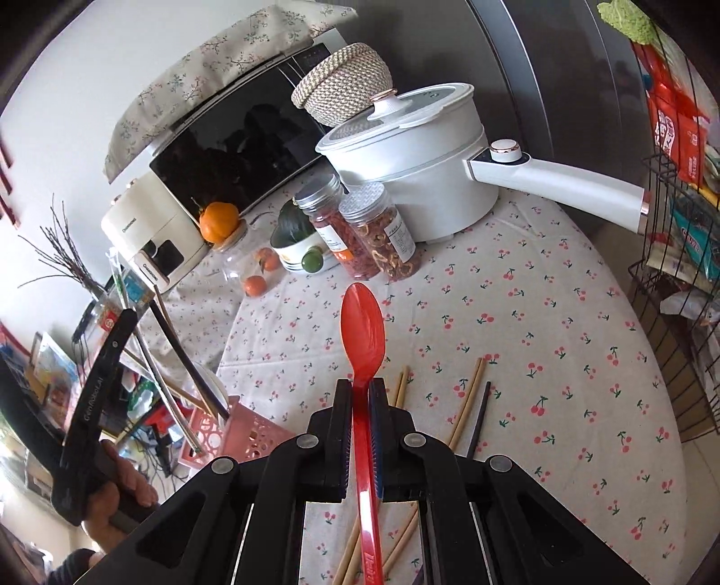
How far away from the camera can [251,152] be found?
1.532 feet

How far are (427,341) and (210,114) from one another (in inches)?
22.42

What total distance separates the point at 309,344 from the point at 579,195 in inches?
14.06

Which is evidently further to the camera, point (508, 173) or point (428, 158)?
point (428, 158)

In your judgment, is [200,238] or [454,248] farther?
[200,238]

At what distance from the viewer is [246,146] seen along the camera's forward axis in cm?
45.5

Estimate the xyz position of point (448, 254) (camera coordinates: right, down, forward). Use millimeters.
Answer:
(112, -82, 343)

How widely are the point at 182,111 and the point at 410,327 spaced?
1.859 ft

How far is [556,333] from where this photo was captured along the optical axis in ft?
0.699

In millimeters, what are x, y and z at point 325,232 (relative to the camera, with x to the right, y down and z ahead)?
(-46, -105, 334)

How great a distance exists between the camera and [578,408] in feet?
0.542

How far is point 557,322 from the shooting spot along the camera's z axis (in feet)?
0.716

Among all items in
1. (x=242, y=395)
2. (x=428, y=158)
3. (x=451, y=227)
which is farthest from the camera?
(x=242, y=395)

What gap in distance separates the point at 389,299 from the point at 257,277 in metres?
0.290

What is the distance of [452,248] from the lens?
346 millimetres

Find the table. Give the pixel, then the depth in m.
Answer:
(563, 360), 0.196 m

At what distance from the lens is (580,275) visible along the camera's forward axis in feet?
0.745

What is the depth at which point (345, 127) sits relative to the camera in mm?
339
